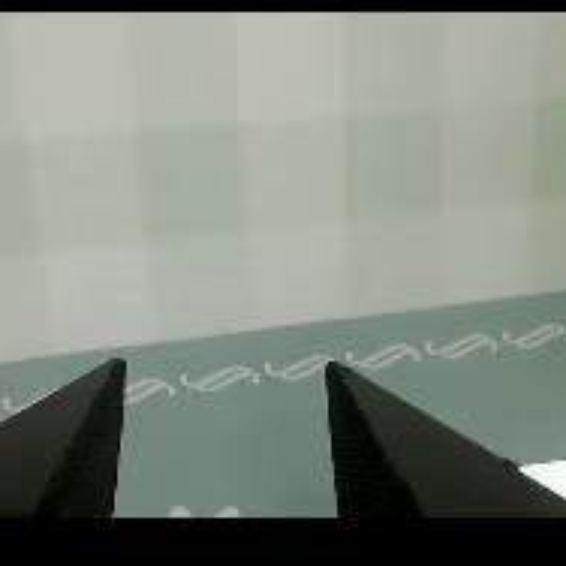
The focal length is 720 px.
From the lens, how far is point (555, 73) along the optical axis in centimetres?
28.4

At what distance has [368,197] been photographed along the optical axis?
282 mm

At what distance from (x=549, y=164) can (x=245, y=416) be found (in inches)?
6.26

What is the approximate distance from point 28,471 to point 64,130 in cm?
19.4

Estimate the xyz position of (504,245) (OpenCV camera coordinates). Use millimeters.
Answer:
(90, -15, 301)

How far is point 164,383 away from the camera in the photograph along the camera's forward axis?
28.4 cm

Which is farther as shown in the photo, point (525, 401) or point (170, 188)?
point (525, 401)

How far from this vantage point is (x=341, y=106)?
269 mm

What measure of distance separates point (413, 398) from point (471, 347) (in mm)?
32

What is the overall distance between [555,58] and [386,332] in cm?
12.4

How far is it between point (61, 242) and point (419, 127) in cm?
14.1

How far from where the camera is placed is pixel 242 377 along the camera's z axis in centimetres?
29.1

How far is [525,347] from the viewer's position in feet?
1.040

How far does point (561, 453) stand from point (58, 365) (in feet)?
0.738

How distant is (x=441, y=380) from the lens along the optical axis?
0.312 metres

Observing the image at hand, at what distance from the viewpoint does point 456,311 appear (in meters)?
0.305

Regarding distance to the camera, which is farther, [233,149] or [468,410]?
[468,410]

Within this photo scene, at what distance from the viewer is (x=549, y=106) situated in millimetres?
288

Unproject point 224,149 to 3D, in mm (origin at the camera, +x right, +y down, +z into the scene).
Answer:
(-21, -49, 263)

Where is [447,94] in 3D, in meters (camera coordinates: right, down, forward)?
(0.062, -0.071, 0.277)
